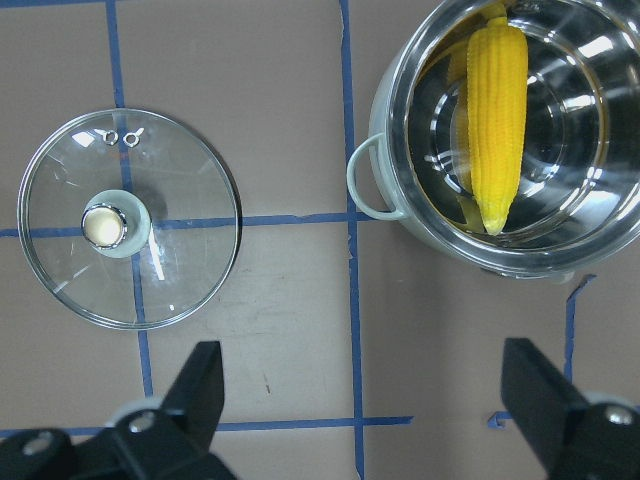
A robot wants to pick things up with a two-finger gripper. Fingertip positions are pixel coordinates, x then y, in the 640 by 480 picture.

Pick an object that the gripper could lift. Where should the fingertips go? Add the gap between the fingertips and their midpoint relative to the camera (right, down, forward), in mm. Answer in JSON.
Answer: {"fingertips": [[75, 221], [160, 227]], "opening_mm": 85, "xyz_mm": [-210, -14, 466]}

